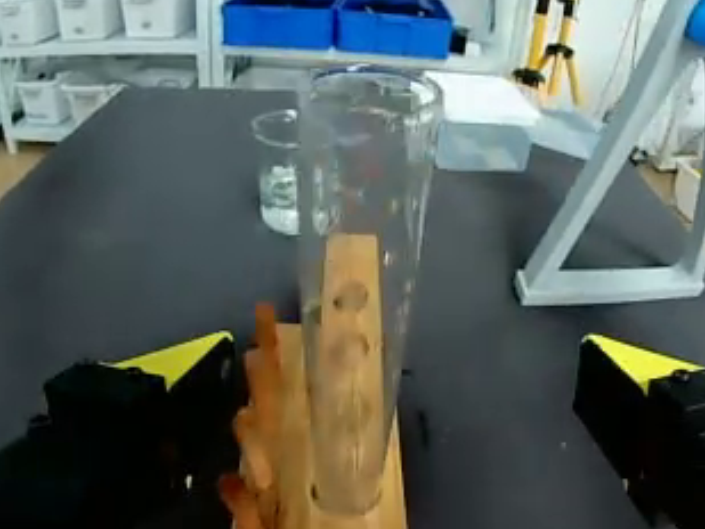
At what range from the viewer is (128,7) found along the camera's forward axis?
157.6 cm

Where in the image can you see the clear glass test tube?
(363,231)

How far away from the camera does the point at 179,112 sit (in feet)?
1.857

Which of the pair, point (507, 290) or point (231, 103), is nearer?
point (507, 290)

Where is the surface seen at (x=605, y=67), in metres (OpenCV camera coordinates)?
(1.327, -1.003, 2.116)

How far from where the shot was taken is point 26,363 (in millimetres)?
256

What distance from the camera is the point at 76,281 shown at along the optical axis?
0.320 meters

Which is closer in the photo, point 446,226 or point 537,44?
point 446,226

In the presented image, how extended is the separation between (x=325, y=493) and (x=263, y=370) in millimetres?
79

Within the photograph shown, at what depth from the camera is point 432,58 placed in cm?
159.4

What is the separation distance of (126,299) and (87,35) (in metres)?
1.894

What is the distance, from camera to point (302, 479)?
142mm

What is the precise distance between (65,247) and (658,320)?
466mm

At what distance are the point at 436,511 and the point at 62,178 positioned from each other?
44.4cm

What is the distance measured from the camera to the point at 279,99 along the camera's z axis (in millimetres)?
614

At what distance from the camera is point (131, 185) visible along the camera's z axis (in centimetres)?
42.4

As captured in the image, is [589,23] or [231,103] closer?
[231,103]

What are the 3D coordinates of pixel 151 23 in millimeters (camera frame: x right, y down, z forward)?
(-833, -906, 1625)
